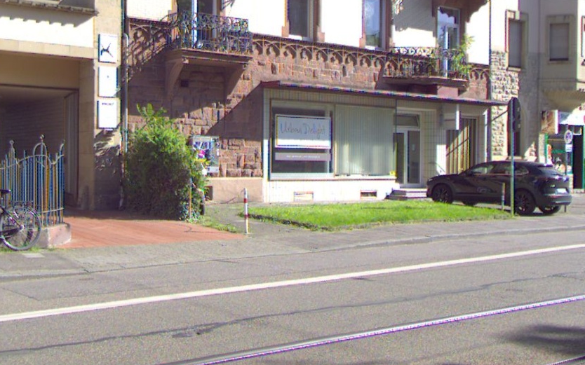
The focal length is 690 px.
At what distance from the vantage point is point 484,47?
95.3ft

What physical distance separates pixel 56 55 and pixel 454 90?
16076mm

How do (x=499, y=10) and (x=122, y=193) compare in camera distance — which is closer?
(x=122, y=193)

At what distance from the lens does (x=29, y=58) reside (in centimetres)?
1721

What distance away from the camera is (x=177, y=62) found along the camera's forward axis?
18738 mm

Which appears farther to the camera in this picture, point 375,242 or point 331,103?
point 331,103

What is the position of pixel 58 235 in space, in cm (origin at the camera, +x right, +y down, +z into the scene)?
(-407, 90, 1162)

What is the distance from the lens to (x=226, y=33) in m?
20.6

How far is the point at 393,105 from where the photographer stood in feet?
86.7

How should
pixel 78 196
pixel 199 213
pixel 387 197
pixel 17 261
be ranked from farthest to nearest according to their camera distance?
1. pixel 387 197
2. pixel 78 196
3. pixel 199 213
4. pixel 17 261

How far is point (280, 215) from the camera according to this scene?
16.3 metres

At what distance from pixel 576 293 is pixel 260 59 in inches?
567

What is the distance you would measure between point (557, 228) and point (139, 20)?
1167cm

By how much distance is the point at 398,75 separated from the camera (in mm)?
25208

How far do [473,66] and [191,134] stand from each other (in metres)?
13.8

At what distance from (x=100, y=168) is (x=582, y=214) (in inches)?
532

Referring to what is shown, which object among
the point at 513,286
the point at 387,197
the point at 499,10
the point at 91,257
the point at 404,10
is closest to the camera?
the point at 513,286

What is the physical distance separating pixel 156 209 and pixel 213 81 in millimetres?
5200

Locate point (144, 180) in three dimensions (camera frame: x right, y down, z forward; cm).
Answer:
(-371, -5, 1700)

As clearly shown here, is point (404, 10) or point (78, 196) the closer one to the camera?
point (78, 196)

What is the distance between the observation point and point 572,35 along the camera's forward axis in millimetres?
31055

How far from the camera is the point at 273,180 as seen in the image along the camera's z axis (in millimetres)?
21940

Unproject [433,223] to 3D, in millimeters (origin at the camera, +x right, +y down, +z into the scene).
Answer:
(3134, 891, 16521)
